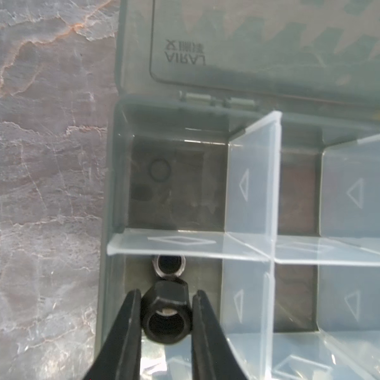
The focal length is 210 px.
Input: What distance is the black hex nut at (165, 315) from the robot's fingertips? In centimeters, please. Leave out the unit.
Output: 0.7
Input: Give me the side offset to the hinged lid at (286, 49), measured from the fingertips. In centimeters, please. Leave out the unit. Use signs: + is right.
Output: 9.3
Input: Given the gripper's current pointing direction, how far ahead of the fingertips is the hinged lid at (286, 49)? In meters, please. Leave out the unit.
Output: 0.123
